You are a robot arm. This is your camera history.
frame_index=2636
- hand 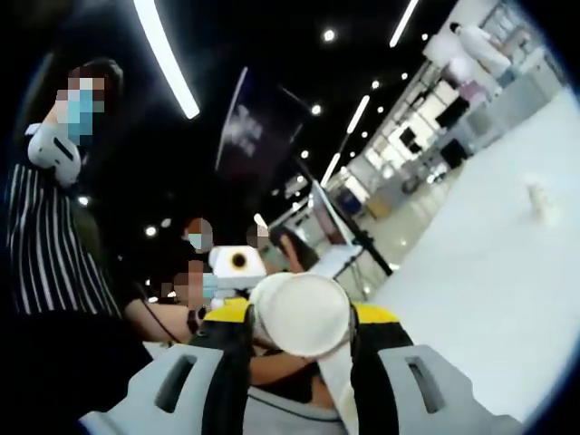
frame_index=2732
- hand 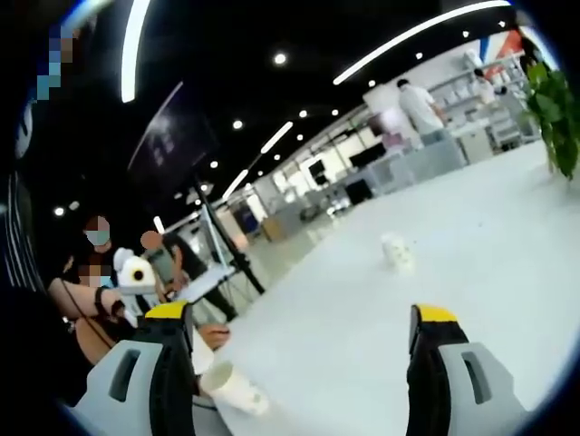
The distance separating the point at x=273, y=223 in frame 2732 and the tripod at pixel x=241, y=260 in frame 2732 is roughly 4.55 metres.
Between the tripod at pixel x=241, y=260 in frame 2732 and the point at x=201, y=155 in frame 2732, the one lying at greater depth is the tripod at pixel x=241, y=260 in frame 2732.
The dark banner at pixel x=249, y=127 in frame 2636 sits 0.64 metres from the camera.
